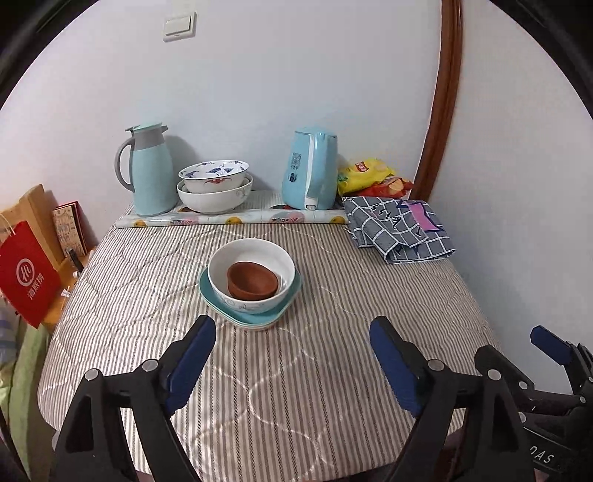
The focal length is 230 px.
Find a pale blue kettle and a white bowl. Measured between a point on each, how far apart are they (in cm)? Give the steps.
Pale blue kettle: pixel (310, 183), depth ≈ 47.2 cm
White bowl: pixel (254, 250), depth ≈ 35.3 cm
Offset across the image ≈ 17.7 cm
Depth offset = 47.2 - 35.3 = 11.9 cm
Total distance = √(offset across the image² + depth offset²) = √(17.7² + 11.9²) = 21.3 cm
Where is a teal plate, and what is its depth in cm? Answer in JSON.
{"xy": [245, 320], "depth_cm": 30.3}
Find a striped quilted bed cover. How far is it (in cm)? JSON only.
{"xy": [295, 400], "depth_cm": 24.8}
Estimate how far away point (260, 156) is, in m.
0.608
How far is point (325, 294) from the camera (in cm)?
38.7
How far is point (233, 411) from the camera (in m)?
0.228
